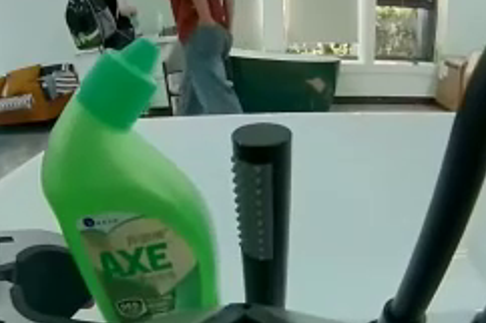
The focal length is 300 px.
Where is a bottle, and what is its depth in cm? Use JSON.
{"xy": [127, 207], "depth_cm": 13.7}
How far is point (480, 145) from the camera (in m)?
0.12
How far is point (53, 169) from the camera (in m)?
0.13
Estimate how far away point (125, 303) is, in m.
0.16
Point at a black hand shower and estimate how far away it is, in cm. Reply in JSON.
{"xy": [260, 215], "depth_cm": 14.0}
